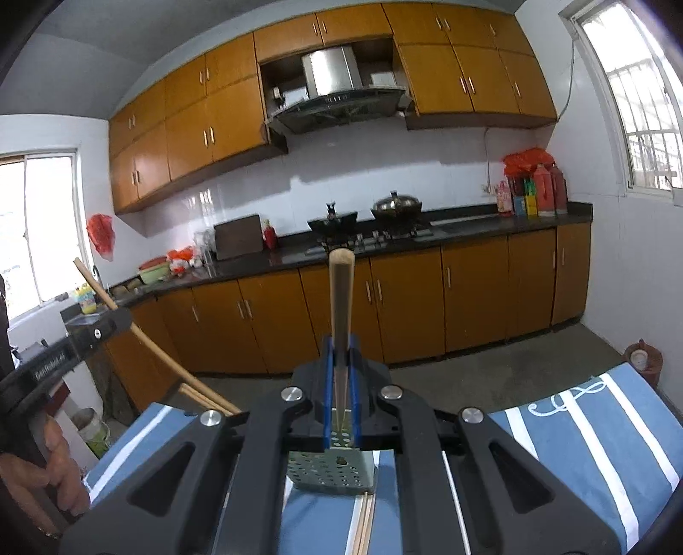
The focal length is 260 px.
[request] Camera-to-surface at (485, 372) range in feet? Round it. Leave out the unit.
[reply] 4
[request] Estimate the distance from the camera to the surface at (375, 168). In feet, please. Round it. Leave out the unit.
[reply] 6
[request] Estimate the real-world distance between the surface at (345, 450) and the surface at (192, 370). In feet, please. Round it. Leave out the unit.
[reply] 6
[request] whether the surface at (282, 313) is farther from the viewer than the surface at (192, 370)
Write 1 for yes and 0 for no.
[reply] 0
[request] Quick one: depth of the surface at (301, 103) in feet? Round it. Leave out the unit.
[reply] 4
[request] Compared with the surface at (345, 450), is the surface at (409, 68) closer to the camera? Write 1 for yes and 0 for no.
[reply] 0
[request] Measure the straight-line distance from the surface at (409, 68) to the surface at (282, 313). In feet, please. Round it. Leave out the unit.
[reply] 6
